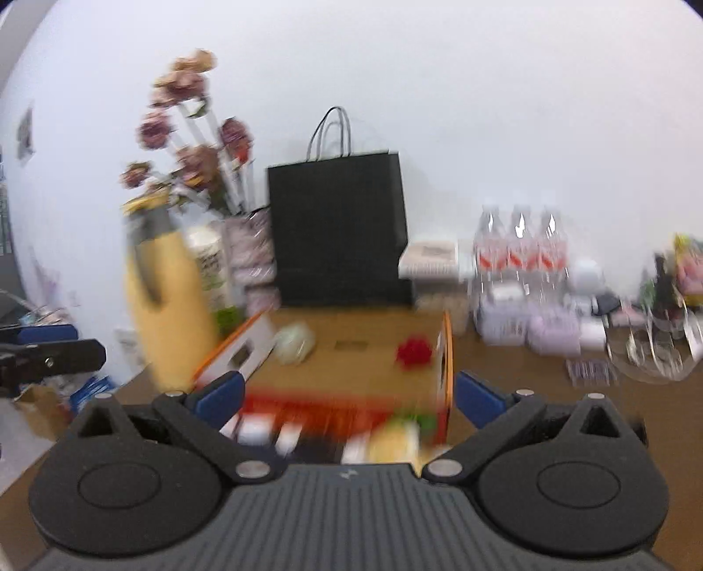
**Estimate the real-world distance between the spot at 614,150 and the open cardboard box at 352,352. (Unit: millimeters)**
631 mm

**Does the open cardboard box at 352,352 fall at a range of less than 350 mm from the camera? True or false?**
False

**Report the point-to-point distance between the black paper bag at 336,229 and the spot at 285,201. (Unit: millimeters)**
114 mm

